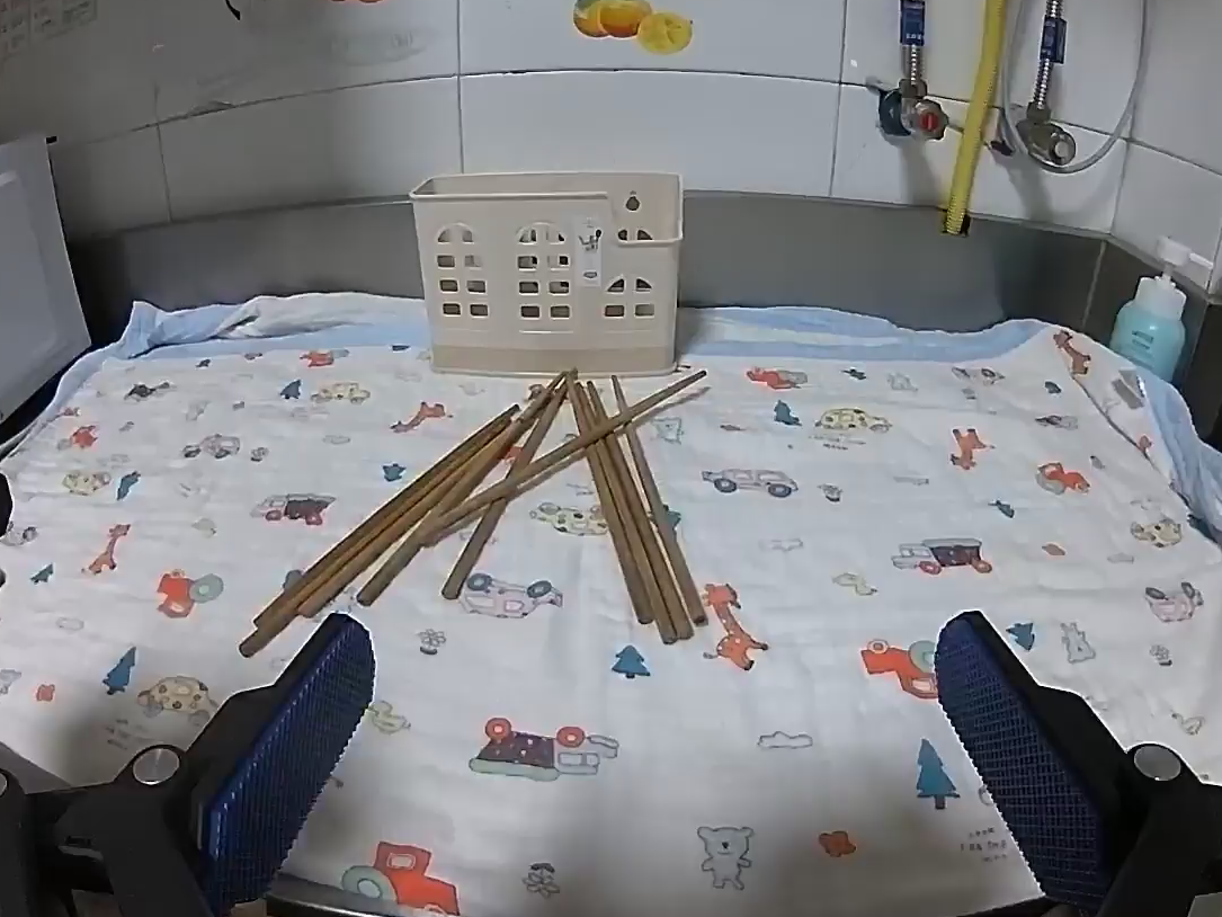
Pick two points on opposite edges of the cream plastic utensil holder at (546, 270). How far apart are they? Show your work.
Real size: about 18.8 cm
Edges: (422, 273), (677, 273)
Size in the image = 677 - 422 = 255 px
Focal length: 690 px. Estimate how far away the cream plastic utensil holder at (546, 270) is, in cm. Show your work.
Depth = focal length * real size / size in the image = 690 * 18.8 / 255 = 50.9 cm
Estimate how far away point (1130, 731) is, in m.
0.245
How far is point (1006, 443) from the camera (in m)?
0.455
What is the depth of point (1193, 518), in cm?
37.6
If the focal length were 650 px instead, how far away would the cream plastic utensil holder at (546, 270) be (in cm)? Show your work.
Depth = focal length * real size / size in the image = 650 * 18.8 / 255 = 47.9 cm
